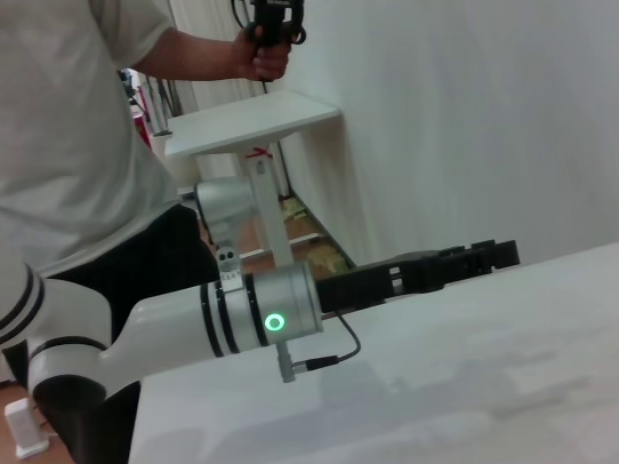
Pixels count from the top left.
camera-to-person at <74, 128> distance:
92 cm
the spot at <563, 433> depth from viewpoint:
51 cm
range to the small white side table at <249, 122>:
210 cm
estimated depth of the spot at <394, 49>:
141 cm
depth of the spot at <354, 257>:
232 cm
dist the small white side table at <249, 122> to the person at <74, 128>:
121 cm
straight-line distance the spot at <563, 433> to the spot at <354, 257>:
181 cm
